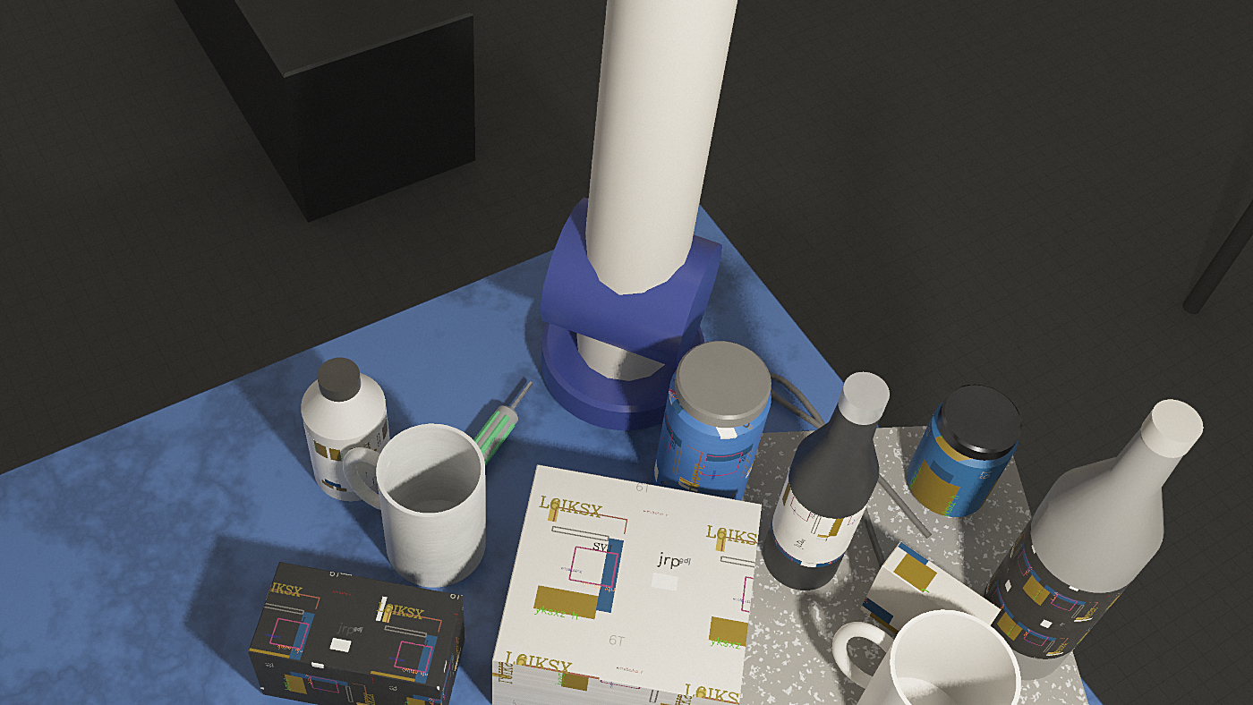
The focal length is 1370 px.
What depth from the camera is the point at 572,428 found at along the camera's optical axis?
1122 mm

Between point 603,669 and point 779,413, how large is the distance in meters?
0.316

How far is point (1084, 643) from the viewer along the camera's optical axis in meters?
1.849

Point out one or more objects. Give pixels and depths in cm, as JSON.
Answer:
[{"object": "bottle", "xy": [827, 488], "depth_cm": 93.5}, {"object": "jar", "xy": [713, 420], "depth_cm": 96.0}]

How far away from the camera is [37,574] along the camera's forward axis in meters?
1.011

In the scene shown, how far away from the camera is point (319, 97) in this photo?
1.974 m

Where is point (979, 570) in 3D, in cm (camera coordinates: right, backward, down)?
(27.7, -107.4, 17.1)

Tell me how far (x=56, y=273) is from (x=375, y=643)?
54.32 inches

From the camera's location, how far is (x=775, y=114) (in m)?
2.392

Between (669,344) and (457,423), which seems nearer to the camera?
(669,344)

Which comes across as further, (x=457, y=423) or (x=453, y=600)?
(x=457, y=423)

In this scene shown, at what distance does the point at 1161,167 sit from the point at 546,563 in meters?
1.805

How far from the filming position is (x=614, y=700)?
937 millimetres

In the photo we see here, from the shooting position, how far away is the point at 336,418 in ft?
3.239

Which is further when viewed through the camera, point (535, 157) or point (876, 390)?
point (535, 157)

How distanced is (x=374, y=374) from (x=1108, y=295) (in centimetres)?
146.3

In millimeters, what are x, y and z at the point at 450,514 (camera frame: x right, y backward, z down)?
(-121, -945, 112)

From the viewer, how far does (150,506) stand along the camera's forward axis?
105.0 cm
